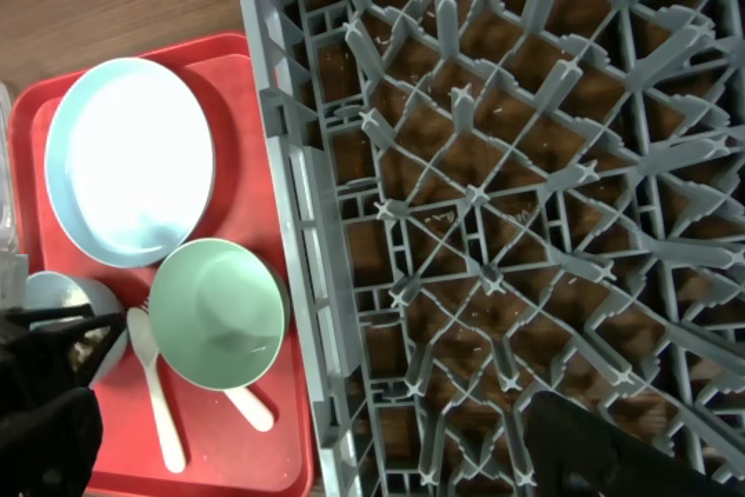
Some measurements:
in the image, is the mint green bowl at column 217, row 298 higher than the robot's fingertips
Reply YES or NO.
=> YES
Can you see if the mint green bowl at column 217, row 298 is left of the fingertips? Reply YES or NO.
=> YES
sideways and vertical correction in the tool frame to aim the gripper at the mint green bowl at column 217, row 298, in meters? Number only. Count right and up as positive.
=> [-0.086, -0.133]
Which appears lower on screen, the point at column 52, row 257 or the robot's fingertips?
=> the robot's fingertips
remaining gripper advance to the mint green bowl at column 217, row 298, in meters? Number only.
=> 0.267
